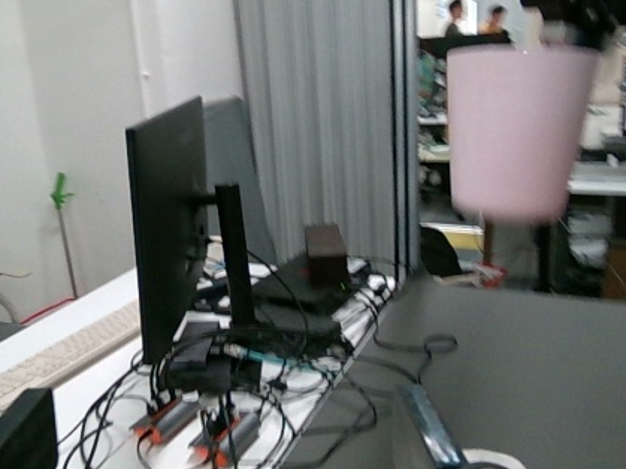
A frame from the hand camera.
Prompt: Which way should you move, and how far in each direction, so you point directly at the cup at 517,130? Round it.
Response: 15 cm right, 9 cm up

Prompt: How much farther forward along the tool axis is the cup at 517,130 than the fingertips? Round it.
Response: 16 cm

